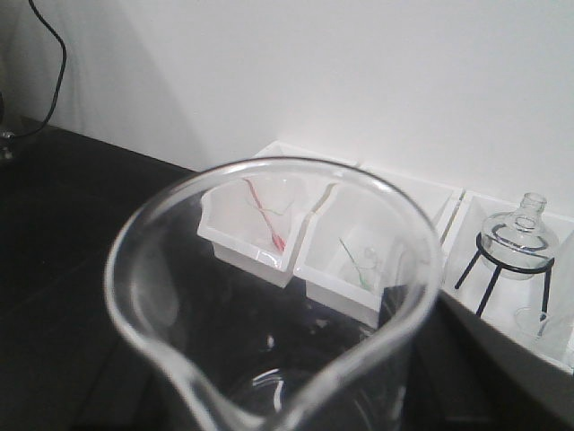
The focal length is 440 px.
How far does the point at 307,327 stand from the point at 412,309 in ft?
0.154

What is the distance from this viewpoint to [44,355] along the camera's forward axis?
1.692 ft

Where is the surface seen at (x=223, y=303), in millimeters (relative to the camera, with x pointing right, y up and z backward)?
(-17, -28, -122)

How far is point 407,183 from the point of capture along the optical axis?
67.8 cm

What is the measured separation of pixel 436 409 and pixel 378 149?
24.84 inches

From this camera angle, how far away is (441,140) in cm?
63.5

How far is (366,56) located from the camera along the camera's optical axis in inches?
24.97

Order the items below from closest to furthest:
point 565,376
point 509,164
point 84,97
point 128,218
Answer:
point 565,376 < point 509,164 < point 128,218 < point 84,97

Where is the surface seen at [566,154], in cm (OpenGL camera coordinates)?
(35.7, 5.9, -57.1)

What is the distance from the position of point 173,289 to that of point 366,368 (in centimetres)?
5.1

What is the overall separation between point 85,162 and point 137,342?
0.928 m

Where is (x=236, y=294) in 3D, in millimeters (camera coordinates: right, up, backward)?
(-14, -27, -126)

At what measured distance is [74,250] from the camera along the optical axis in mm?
678

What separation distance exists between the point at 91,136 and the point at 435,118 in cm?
77.0

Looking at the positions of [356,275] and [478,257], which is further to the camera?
[356,275]

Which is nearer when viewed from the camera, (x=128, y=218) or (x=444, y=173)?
(x=444, y=173)

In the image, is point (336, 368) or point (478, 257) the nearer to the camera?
point (336, 368)

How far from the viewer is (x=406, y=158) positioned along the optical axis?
672 millimetres

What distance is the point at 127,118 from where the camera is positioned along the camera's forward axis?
3.072 feet

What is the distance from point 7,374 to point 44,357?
0.038 metres

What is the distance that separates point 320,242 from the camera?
61.4 cm

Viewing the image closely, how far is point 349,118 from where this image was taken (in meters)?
0.688

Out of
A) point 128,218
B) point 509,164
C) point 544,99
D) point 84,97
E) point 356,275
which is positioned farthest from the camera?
point 84,97
